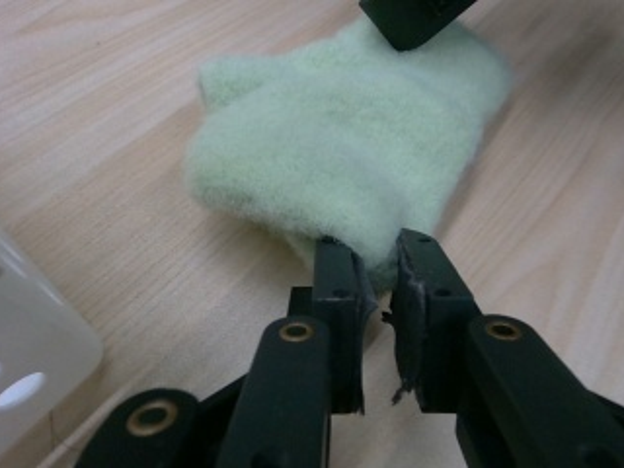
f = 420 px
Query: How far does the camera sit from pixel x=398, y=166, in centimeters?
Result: Estimated at 10.7 centimeters.
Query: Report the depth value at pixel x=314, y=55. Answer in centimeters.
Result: Approximately 12.5 centimeters.
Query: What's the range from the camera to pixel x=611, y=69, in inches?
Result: Its depth is about 6.5 inches.
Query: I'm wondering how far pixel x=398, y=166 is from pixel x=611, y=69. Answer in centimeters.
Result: ~12.6 centimeters
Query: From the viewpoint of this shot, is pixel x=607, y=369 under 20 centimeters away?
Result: yes
